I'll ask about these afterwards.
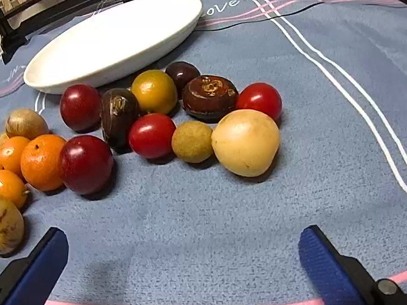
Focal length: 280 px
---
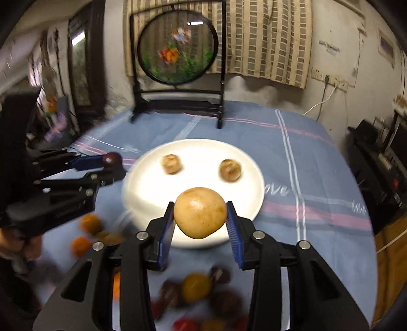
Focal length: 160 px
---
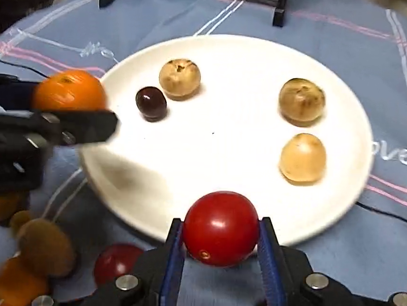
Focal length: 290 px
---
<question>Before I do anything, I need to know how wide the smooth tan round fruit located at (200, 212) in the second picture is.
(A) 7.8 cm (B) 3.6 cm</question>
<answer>B</answer>
